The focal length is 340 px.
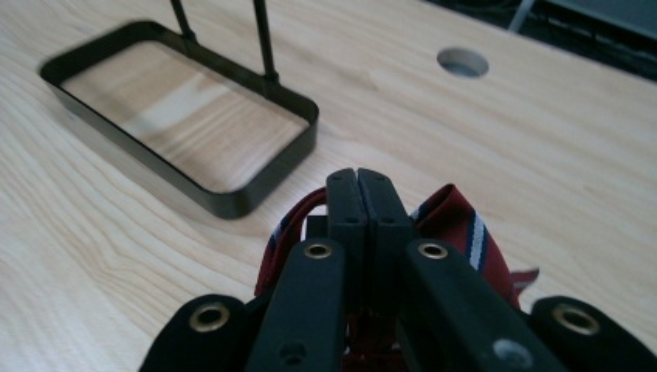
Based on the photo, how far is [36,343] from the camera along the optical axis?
166 millimetres

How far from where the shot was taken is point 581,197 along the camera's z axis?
9.21 inches

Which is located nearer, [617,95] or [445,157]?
[445,157]

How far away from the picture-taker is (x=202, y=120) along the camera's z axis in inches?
9.77

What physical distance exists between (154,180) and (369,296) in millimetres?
195

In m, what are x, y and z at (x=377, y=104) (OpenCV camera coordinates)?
(0.041, -0.067, 0.280)

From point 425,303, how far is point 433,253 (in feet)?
0.04

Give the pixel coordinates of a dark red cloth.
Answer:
(456,233)

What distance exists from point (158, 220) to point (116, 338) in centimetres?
6.8

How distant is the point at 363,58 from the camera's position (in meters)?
0.32

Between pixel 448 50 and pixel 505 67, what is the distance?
0.06m

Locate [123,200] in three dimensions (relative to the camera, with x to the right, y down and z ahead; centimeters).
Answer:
(-13.2, 1.0, 21.6)

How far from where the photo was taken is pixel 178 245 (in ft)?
0.65

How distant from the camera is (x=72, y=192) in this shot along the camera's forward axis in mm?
218

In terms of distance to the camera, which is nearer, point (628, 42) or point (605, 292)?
point (605, 292)

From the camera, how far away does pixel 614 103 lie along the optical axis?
298mm

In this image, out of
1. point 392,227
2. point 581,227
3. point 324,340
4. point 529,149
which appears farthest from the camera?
point 529,149

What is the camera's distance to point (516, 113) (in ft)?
0.93
